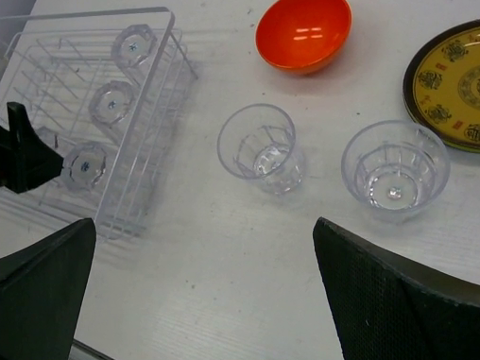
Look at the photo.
Find the left/right offset of the yellow patterned plate at (453, 77) relative to the tips of the gripper.
A. 0.259 m to the left
B. 0.259 m to the right
B.
How far are the pincers' tips from the dish rack at (112, 53)?
A. 1.503 m
B. 0.203 m
C. 0.772 m
D. 0.396 m
D.
fingertips to the yellow patterned plate at (453, 77), forward component along the approach axis only?
A. 1.479 m
B. 0.436 m
C. 0.803 m
D. 0.236 m
D.
Which way is the orange bowl at (303, 30) from the fingertips, left or right, and how far?
A. 0.125 m to the left
B. 0.125 m to the right
B.
what's the forward distance to the orange bowl at (303, 30) from the fingertips along the gripper's axis
A. 0.351 m
B. 0.236 m
A.
